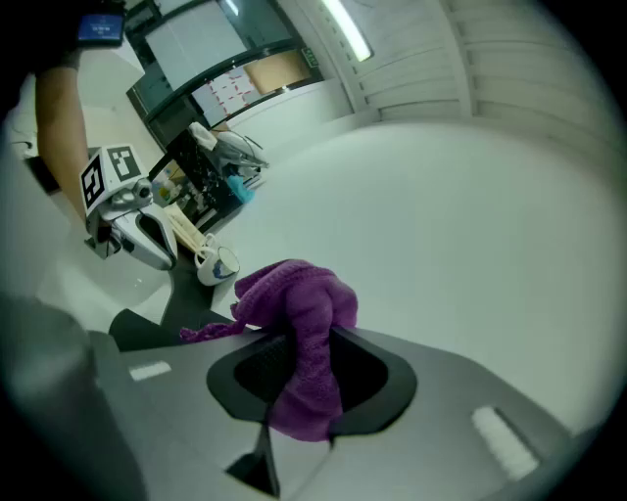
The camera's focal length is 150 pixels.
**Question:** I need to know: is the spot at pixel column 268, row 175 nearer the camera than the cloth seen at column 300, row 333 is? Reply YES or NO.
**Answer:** NO.

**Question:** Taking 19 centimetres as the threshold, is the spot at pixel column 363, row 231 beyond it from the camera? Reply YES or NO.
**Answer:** YES.

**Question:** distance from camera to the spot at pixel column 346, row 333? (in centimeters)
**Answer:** Approx. 8.3 centimetres.

